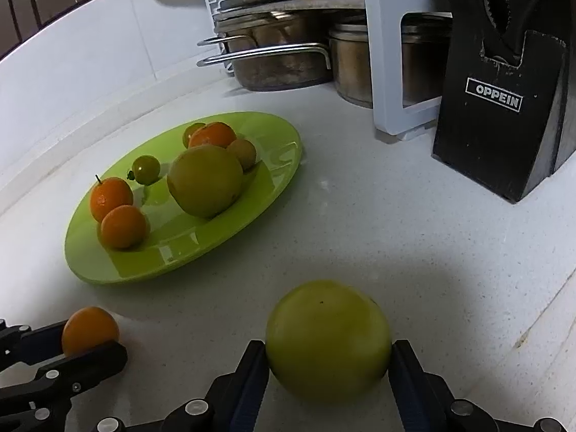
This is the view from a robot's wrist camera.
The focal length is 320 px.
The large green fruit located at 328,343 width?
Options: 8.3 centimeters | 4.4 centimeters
4.4 centimeters
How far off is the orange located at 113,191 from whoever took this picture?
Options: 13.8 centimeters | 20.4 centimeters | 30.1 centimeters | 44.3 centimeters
20.4 centimeters
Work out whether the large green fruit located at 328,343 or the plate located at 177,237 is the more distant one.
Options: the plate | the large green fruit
the plate
